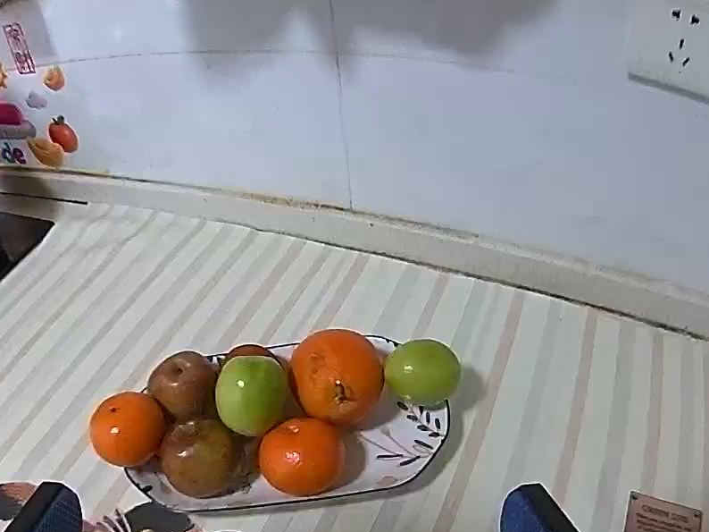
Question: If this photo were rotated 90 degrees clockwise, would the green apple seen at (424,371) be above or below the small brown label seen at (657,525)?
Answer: above

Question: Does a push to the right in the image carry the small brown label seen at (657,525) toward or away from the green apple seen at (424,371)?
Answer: away from

